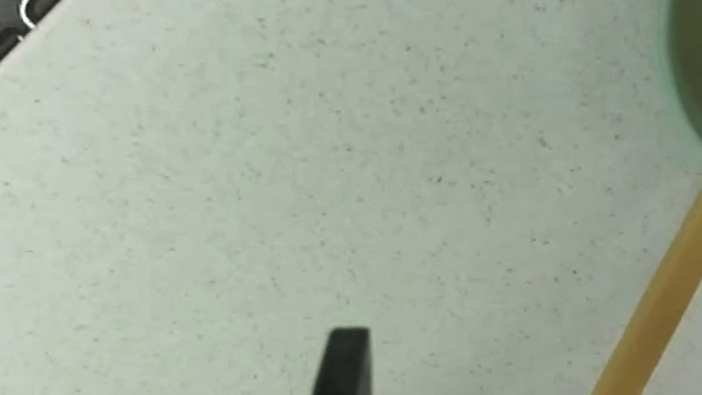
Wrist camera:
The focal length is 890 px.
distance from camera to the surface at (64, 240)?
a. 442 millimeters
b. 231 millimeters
a. 442 millimeters
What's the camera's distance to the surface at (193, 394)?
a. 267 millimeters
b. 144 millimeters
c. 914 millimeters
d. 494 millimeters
d. 494 millimeters
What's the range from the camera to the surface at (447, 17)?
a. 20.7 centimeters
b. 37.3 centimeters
b. 37.3 centimeters
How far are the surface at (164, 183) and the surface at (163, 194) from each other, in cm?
0.6 centimeters.
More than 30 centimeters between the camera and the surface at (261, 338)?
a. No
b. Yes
b. Yes
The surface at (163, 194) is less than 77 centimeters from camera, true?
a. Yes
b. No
a. Yes
